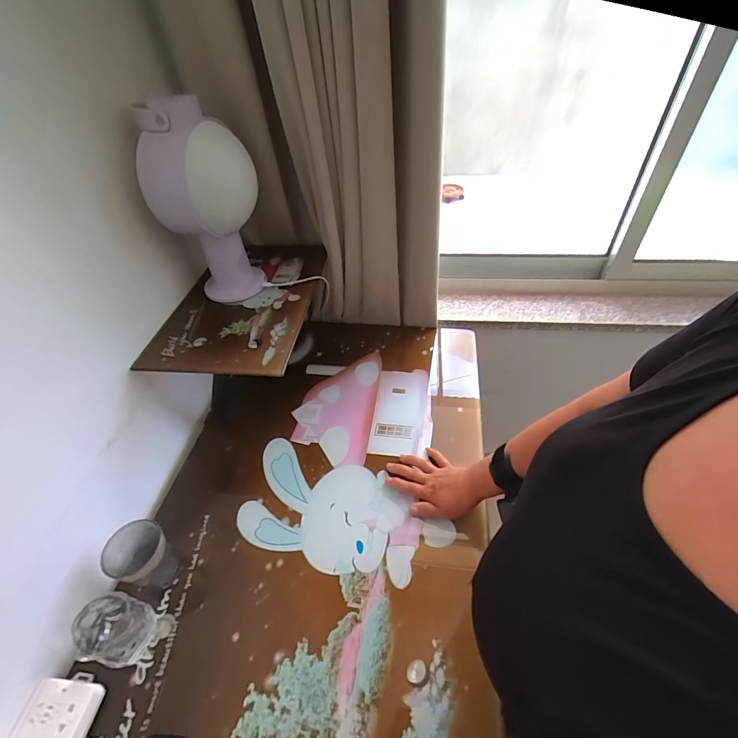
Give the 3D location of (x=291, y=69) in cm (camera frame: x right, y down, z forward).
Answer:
(-10.5, -40.9, 52.5)

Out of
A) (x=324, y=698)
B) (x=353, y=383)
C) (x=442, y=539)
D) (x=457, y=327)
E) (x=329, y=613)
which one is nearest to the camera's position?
(x=324, y=698)

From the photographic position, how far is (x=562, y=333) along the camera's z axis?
3.334ft

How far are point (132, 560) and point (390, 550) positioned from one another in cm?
37.6

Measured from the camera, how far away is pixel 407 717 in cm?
45.5

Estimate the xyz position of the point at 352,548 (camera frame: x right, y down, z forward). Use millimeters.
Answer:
(-26, 279, 598)

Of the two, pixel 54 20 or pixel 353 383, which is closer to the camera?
pixel 54 20

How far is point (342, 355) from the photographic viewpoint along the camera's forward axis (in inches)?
35.99

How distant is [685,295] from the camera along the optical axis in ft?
3.389

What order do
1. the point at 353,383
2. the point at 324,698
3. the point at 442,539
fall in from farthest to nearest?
the point at 353,383
the point at 442,539
the point at 324,698

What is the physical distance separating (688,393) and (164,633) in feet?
2.183

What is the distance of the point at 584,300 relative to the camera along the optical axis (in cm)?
105.6

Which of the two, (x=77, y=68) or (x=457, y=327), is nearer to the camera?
(x=77, y=68)

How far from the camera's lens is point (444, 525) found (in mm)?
615

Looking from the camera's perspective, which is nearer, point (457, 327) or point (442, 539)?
point (442, 539)

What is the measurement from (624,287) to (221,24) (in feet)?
3.513

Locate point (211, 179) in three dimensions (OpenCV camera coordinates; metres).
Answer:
(-0.220, -0.264, 0.534)

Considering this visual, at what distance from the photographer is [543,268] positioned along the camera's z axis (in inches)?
42.77

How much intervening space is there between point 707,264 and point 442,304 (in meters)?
0.719

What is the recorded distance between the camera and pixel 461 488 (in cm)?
58.6

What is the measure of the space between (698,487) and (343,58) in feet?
1.869

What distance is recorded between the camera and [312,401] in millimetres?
813

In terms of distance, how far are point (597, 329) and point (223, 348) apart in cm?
92.8
